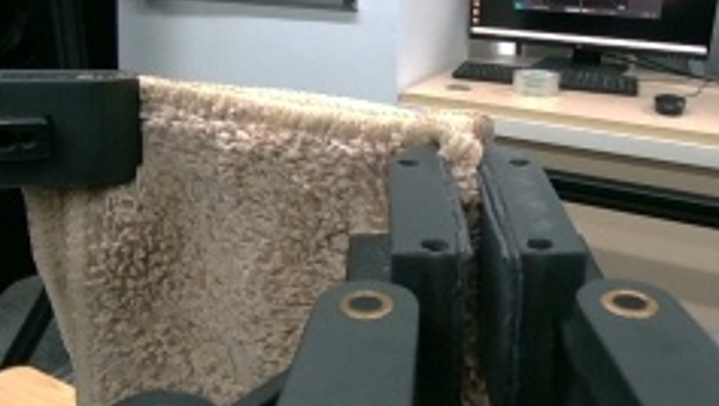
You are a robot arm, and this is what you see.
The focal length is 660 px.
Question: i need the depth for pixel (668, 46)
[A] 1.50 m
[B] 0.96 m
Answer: [A] 1.50 m

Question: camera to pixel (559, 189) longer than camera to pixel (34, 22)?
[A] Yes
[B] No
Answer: [B] No

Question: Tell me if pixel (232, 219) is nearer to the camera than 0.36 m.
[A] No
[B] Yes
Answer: [B] Yes

